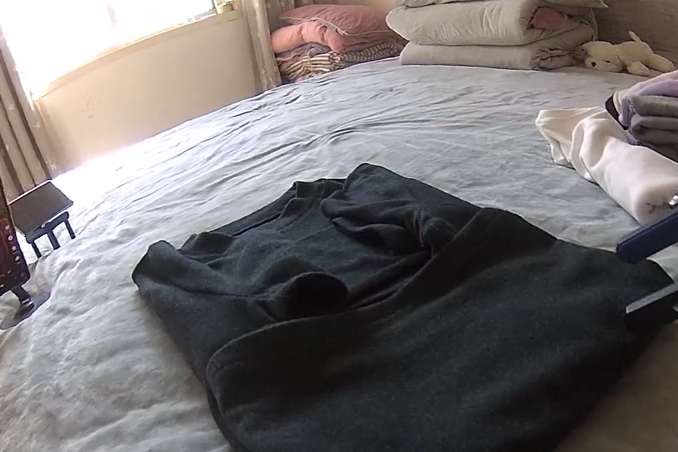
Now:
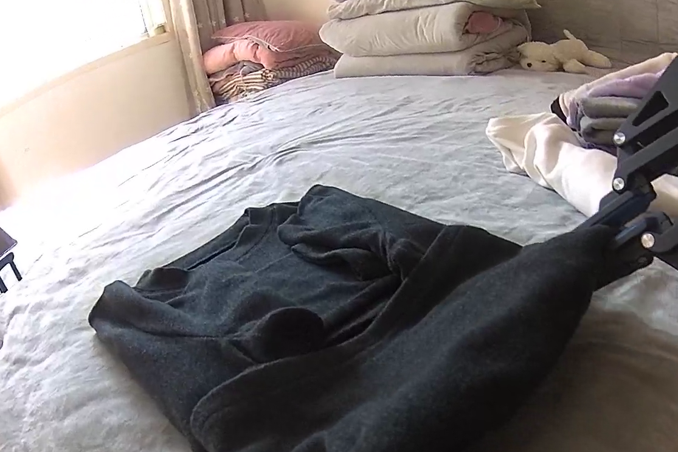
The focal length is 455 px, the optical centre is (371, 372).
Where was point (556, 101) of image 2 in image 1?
[610, 99]
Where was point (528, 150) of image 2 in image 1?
[574, 143]
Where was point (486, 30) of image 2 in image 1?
[551, 27]
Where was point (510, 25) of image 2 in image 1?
[576, 23]
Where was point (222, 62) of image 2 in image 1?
[289, 42]
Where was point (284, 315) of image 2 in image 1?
[309, 279]
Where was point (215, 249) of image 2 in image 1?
[260, 219]
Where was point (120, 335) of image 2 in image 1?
[158, 290]
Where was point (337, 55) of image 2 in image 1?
[404, 42]
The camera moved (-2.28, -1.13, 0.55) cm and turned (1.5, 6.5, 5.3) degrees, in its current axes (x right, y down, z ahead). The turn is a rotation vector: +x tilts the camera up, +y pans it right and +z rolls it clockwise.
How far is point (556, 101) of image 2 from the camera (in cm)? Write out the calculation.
In image 1: (610, 99)
Lens distortion: too large to triangulate
Depth ≈ 56.3 cm
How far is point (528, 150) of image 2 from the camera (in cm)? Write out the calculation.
In image 1: (574, 143)
Lens distortion: too large to triangulate
Depth ≈ 43.7 cm
